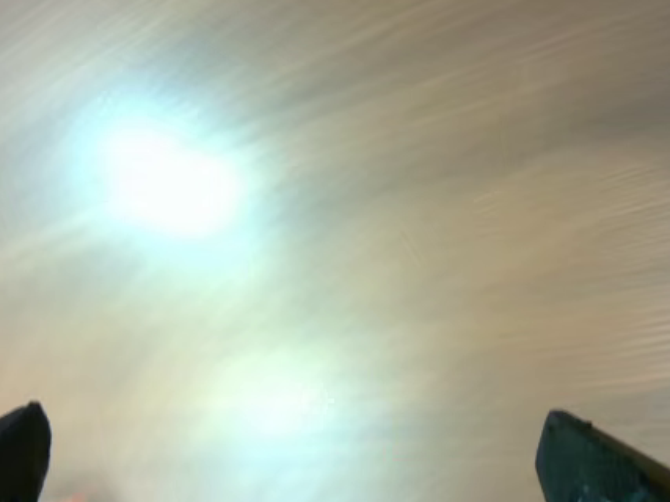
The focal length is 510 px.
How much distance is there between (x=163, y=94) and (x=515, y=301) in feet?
0.617

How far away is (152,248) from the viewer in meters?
0.275

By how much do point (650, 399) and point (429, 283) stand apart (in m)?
0.100

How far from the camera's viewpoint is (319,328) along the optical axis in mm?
258

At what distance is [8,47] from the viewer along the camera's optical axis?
26.0 centimetres

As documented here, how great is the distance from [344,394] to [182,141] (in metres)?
0.153

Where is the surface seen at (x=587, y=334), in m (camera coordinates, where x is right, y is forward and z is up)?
(0.104, 0.218, -0.035)

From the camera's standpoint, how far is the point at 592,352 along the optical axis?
0.220 meters

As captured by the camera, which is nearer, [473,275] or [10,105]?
[473,275]

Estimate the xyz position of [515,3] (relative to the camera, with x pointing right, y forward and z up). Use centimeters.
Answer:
(6.4, 18.6, 8.9)

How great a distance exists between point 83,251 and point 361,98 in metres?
0.191

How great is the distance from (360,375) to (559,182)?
0.129 metres

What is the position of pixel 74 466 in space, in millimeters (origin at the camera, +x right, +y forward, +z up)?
(-197, 369, -163)

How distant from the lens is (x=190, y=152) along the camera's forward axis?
0.812ft

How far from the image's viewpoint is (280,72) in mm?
220

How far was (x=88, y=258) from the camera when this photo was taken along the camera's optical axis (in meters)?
0.293

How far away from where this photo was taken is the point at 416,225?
0.225m

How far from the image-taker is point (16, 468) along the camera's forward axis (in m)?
0.080

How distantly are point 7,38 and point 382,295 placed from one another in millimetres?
241

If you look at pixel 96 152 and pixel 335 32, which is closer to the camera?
pixel 335 32

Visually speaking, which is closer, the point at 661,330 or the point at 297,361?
the point at 661,330

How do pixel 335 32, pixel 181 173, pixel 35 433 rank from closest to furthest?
pixel 35 433 < pixel 335 32 < pixel 181 173

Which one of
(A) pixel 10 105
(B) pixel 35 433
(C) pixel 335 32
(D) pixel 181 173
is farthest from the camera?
(A) pixel 10 105
